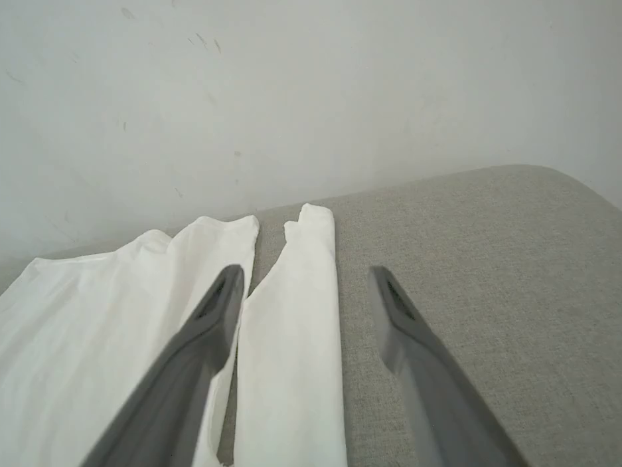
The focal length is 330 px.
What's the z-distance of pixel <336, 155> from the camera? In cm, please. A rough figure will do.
The depth at pixel <336, 155> is 54 centimetres.
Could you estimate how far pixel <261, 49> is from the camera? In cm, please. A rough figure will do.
Along the camera's viewing axis, pixel <261, 49> is 44 centimetres out.
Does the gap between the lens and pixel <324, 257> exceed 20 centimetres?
yep
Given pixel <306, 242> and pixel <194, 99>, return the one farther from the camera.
In this photo, of pixel <306, 242> and pixel <194, 99>, the more distant one is pixel <194, 99>.
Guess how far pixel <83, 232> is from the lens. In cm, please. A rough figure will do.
The camera sees pixel <83, 232> at a depth of 62 centimetres.
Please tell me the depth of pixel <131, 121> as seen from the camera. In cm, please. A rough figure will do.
From the look of it, pixel <131, 121> is 49 centimetres from the camera.
